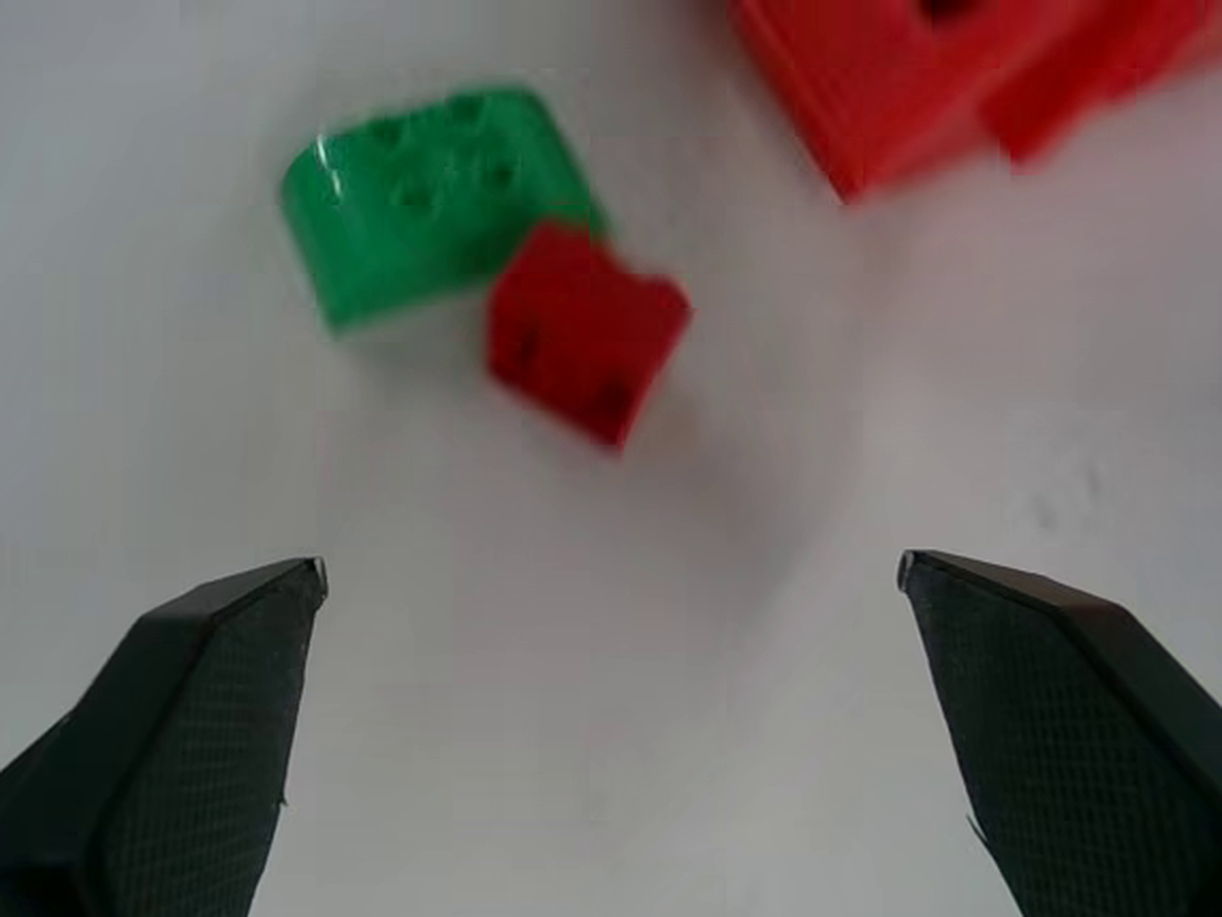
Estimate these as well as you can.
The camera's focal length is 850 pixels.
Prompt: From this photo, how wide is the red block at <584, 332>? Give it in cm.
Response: 3 cm

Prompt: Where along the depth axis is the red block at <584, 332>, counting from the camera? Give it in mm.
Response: 149 mm

